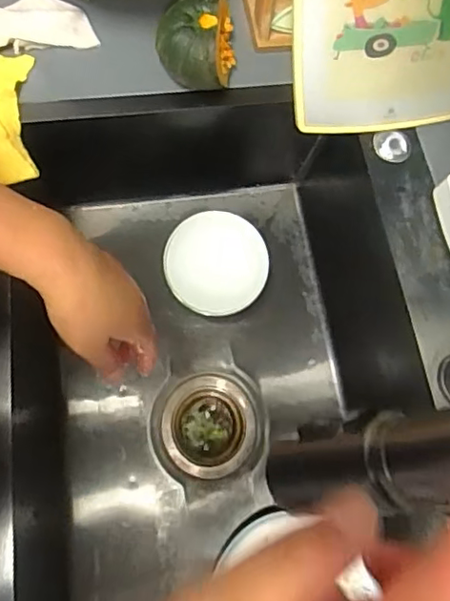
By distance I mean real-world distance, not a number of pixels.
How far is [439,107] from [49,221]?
1.441ft

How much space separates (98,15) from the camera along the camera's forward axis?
601 millimetres

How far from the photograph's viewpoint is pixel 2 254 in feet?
1.248

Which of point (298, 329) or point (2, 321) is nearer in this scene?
point (2, 321)

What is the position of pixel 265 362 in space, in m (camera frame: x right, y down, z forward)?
(0.051, 0.073, 0.778)

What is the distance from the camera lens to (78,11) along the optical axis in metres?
0.587

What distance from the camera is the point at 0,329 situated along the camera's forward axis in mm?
562

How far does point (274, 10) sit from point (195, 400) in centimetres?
47.4

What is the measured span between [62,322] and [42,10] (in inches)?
14.70

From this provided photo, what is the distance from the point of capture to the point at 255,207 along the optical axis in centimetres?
81.5

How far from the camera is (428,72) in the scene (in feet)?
1.885

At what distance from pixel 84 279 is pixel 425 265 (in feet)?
1.155

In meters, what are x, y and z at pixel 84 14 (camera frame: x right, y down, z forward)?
(-0.155, -0.312, 0.590)

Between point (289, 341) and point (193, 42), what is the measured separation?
40.6 centimetres

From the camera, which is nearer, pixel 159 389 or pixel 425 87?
pixel 425 87

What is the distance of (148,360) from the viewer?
512 mm

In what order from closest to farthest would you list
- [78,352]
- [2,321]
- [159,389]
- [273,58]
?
[78,352], [2,321], [273,58], [159,389]

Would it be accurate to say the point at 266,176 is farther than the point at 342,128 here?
Yes

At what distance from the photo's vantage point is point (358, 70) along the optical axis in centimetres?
55.5

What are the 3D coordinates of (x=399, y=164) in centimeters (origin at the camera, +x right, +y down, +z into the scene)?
(18.8, -14.6, 61.5)

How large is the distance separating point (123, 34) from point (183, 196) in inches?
9.62

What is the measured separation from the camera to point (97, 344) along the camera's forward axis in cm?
44.3

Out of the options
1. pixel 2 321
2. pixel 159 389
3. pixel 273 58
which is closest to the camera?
pixel 2 321
